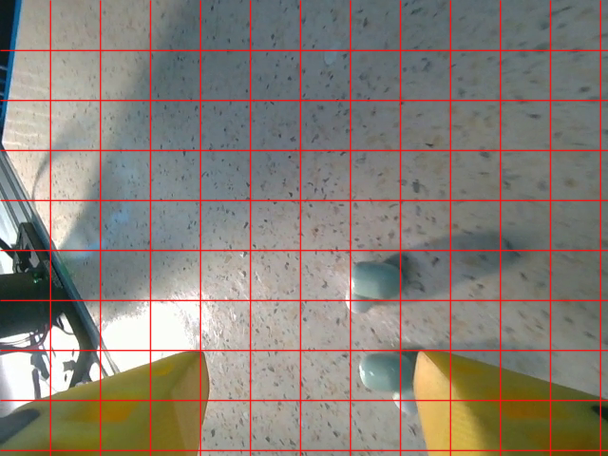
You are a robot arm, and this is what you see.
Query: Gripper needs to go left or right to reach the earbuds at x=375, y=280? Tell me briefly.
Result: Right, no doubt.
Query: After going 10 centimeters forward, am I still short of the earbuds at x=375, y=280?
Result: no
